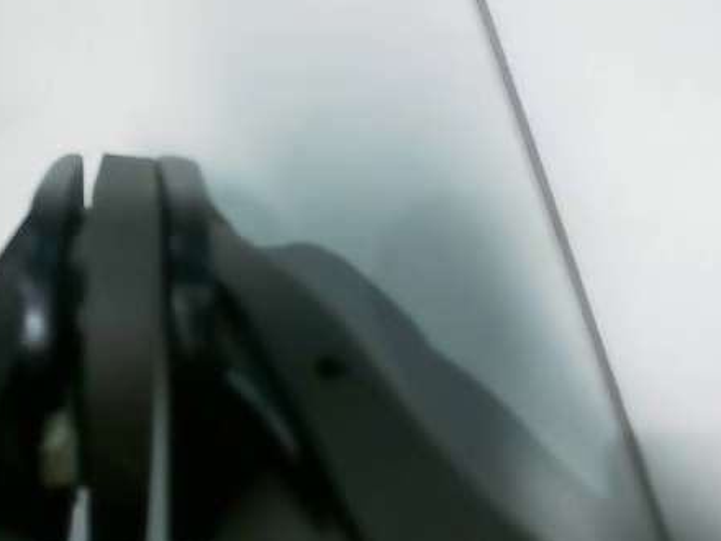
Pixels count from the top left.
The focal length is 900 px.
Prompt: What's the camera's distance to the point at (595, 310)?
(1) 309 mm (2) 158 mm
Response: (2) 158 mm

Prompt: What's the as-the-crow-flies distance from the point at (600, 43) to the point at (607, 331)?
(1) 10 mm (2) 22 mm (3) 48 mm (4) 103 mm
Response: (3) 48 mm

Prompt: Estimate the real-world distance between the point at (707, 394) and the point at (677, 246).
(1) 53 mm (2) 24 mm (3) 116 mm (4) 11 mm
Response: (2) 24 mm

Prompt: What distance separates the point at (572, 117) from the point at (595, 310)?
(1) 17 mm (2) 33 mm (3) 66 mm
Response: (2) 33 mm

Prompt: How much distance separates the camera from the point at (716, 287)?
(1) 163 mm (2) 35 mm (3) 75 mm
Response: (1) 163 mm

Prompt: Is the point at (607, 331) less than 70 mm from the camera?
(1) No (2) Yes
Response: (1) No

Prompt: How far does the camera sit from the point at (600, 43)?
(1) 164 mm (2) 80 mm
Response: (1) 164 mm

